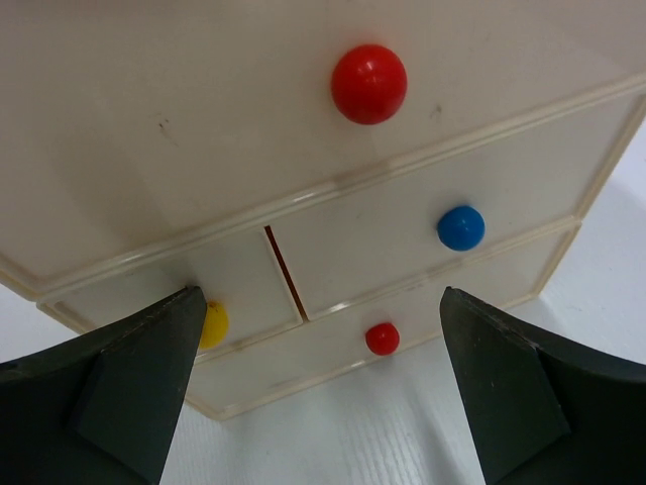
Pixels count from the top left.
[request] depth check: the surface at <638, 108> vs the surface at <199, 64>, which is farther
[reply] surface at <638, 108>
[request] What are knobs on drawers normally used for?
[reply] pulling drawers open
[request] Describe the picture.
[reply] Two dark gripper fingers are in front of a pale cabinet with red, blue and yellow round knobs, on a white surface.
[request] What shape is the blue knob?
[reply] round, like a ball
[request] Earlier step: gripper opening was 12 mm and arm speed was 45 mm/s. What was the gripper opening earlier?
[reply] 12 mm
